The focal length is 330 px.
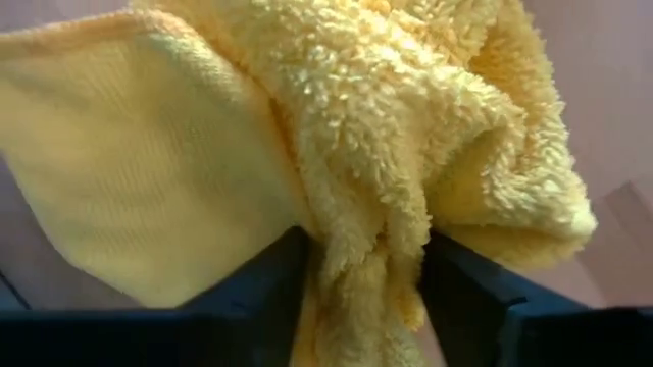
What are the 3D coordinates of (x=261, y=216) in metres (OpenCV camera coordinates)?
(-0.020, 0.009, 0.094)

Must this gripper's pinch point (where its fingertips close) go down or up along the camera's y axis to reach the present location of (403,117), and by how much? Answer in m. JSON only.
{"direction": "up", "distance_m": 0.034}

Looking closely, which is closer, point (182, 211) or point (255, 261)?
point (255, 261)

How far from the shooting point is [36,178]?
0.096 meters

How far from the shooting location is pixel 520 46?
0.297 feet

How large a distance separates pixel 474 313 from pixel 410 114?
4.6 centimetres

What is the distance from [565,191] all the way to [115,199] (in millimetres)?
124

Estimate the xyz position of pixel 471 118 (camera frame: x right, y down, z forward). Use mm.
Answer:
(34, -16, 81)

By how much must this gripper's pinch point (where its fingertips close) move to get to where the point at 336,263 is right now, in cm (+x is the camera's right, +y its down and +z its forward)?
(-0.9, 0.0, -2.9)

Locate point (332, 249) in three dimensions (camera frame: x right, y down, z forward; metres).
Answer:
(0.000, 0.016, 0.080)

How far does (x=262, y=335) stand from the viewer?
2.37 inches

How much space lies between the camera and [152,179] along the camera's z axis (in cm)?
9.6

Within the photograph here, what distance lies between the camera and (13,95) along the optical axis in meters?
0.090

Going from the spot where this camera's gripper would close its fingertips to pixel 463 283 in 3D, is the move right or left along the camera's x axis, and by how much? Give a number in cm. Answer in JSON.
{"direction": "right", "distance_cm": 1.9}

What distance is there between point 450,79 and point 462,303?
0.053 meters

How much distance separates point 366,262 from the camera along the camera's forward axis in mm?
80

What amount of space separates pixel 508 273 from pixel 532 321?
0.78 inches

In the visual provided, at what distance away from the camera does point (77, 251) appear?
3.99 inches

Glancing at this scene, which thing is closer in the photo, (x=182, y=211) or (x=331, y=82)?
(x=331, y=82)

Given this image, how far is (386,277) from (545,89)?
2.64 inches

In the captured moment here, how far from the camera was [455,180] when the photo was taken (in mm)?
87

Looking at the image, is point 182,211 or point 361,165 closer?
point 361,165

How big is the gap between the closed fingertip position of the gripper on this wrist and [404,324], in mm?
30

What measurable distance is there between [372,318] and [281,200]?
38 millimetres

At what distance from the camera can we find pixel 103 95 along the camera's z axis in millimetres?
91
